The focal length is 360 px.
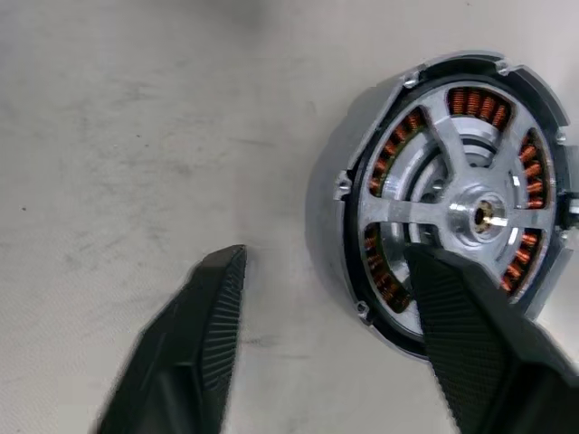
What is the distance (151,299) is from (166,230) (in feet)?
0.067

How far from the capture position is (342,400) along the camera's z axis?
5.06 inches

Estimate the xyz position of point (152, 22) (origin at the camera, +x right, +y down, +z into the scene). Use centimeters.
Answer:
(-3.5, -5.2, 9.2)

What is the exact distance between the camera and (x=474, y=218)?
10.4 centimetres

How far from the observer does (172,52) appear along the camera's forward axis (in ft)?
0.312

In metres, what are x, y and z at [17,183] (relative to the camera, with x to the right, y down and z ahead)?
(-0.067, -0.009, 0.087)

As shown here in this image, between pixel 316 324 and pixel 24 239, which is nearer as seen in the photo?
pixel 24 239

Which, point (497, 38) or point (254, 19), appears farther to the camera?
point (497, 38)

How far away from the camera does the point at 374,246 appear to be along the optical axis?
9.8 cm

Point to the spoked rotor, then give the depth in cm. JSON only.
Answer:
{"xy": [451, 212], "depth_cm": 10.2}

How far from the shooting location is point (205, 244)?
105mm

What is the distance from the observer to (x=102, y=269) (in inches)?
3.78

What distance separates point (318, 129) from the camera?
11.3 cm

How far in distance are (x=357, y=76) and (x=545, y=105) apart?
0.057 m

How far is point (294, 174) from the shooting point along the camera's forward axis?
0.366 feet

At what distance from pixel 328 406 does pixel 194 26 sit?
5.12 inches

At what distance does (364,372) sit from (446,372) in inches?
2.29
